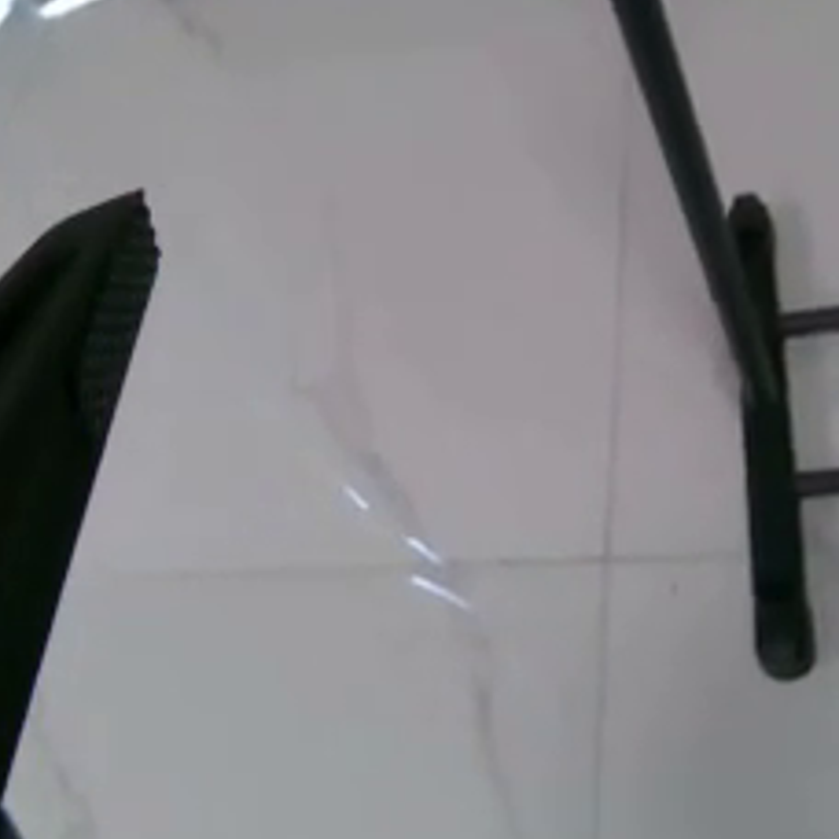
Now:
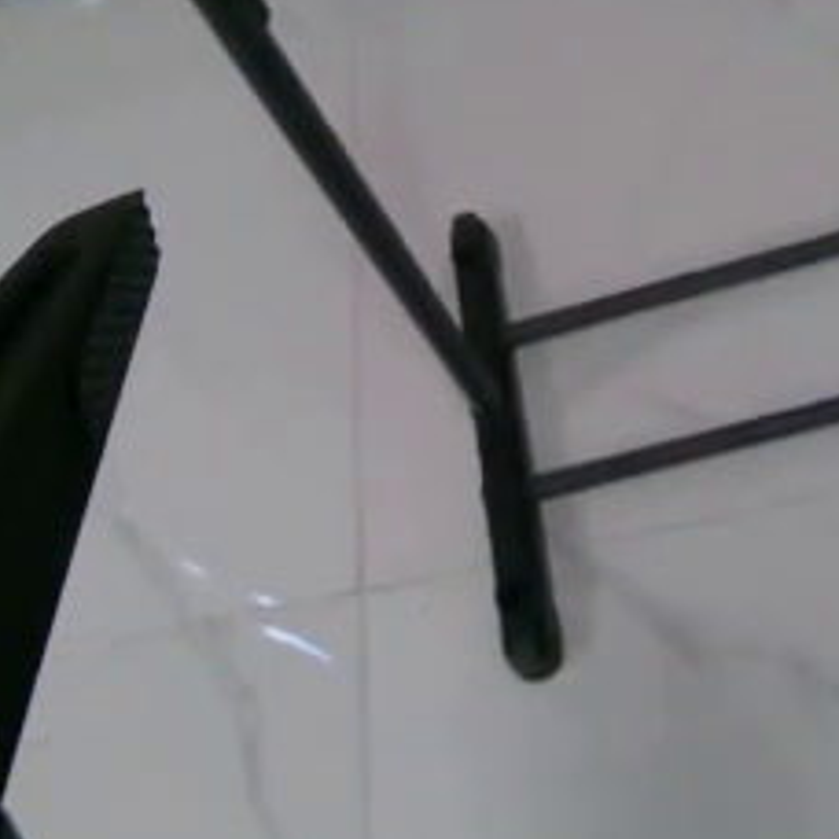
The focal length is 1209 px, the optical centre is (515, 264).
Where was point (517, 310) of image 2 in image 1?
[790, 301]
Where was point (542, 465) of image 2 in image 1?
[806, 462]
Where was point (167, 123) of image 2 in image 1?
[439, 67]
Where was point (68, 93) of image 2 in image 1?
[342, 26]
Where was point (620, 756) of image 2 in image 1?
out of view
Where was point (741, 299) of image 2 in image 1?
out of view
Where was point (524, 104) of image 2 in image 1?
[811, 91]
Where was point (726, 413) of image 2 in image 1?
out of view
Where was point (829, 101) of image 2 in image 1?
out of view
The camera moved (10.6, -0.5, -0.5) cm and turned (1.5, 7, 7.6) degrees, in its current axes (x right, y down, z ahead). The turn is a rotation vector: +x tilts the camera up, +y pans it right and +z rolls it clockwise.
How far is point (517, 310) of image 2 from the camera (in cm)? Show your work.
In image 1: (790, 301)
Lens distortion: small
Corrected for the turn = (790, 301) rotated by (-1.5, -7, -7.6) degrees = (643, 305)
Shift in x = 643 - 517 = 126 px
Pixels from centre = 643 - 515 = 128 px
Depth = (focal length * move right - pixels from centre * move ahead) / shift = (1209 * 10.6 - 128 * (-0.5)) / 126 = (12815.4 - (-64)) / 126 = 12879.4 / 126 = 102.2 cm
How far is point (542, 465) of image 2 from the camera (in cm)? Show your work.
In image 1: (806, 462)
Lens distortion: small
Corrected for the turn = (806, 462) rotated by (-1.5, -7, -7.6) degrees = (680, 460)
Shift in x = 680 - 542 = 138 px
Pixels from centre = 680 - 515 = 165 px
Depth = (focal length * move right - pixels from centre * move ahead) / shift = (1209 * 10.6 - 165 * (-0.5)) / 138 = (12815.4 - (-82.5)) / 138 = 12897.9 / 138 = 93.5 cm
